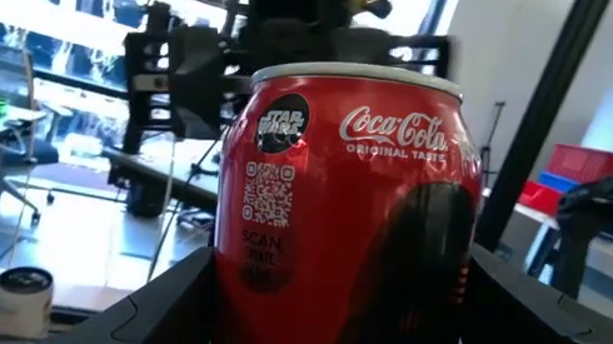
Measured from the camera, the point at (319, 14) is 9.5 inches away.
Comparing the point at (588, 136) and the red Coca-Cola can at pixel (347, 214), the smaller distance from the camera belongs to the red Coca-Cola can at pixel (347, 214).
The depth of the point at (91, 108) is 122.2 inches.
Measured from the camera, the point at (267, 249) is 3.3 inches away.
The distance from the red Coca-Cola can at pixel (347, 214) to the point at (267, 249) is 0.7 inches.
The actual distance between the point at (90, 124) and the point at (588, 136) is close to 156.9 inches.
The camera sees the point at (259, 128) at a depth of 3.4 inches.
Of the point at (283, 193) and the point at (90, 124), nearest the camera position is the point at (283, 193).
